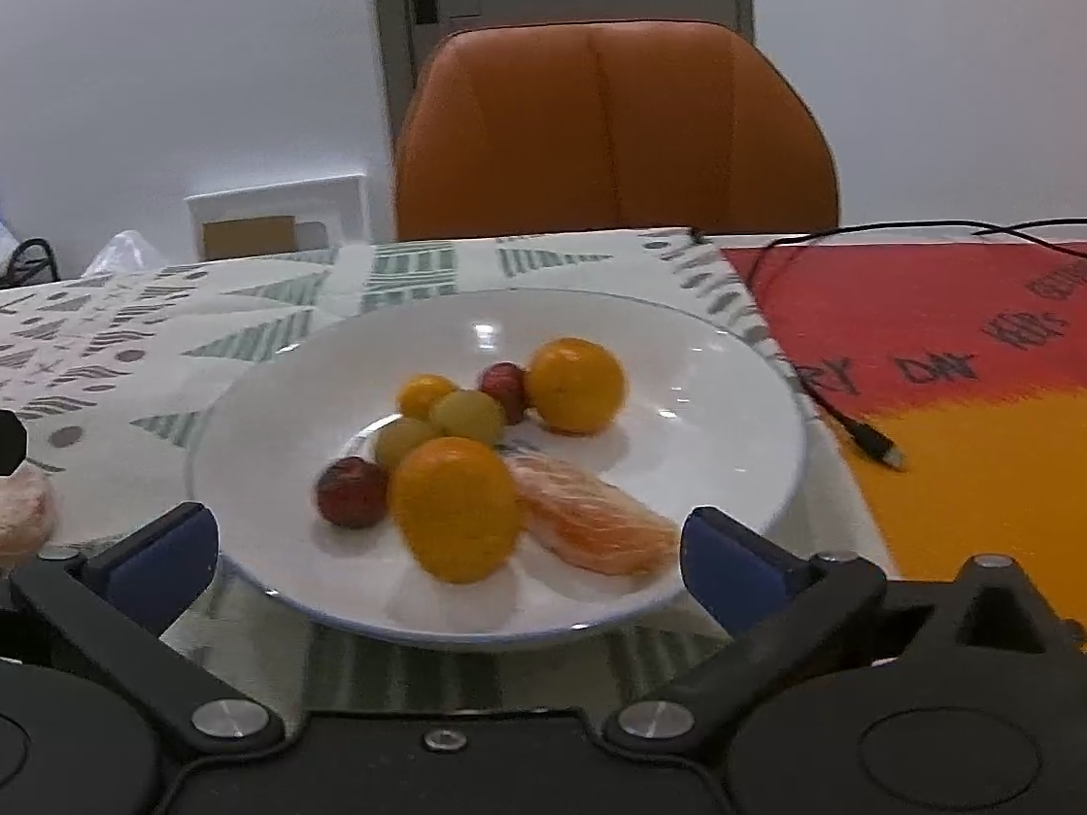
Question: If someone looks at a mirrored copy of this photo, which side, right or left, should they search for the white bowl at (707, 429)?
[A] left
[B] right
Answer: [A]

Question: For someone looking through this camera's viewfinder, is the white bowl at (707, 429) on their right or left?
[A] left
[B] right
Answer: [B]

